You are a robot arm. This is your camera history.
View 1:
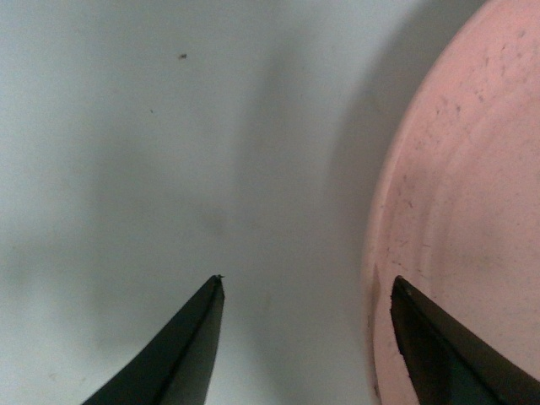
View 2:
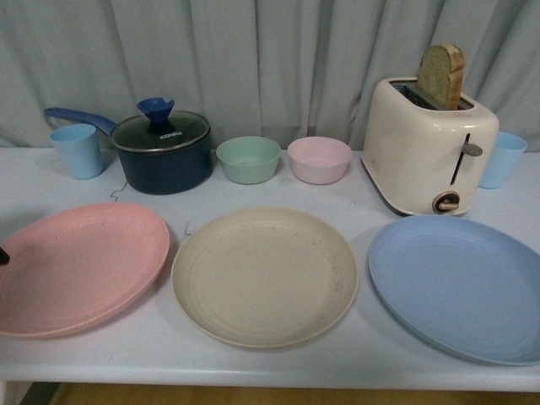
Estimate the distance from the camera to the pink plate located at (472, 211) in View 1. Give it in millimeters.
roughly 118 mm
